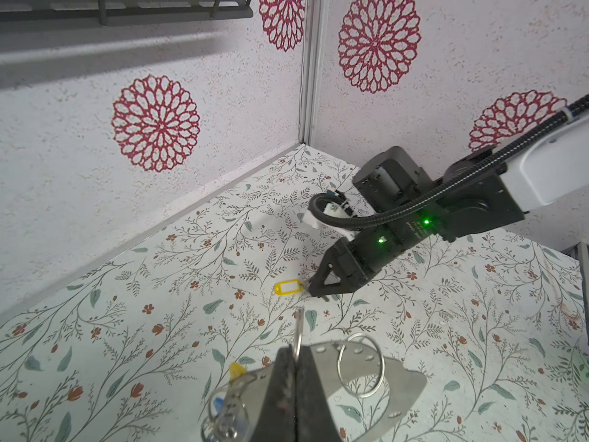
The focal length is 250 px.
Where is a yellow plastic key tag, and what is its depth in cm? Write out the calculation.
Pixel: (286, 287)
Opposite edges: (274, 290), (302, 285)
Size in the image = sqrt((302 - 274)**2 + (290 - 285)**2) = 28 px
Physical size ~ 5.0 cm
Distance from the camera = focal length * physical size / size in the image = 250 * 5.0 / 28 = 44.6 cm
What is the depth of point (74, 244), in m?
0.44
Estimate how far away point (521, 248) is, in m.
0.52
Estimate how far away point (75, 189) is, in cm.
41.2
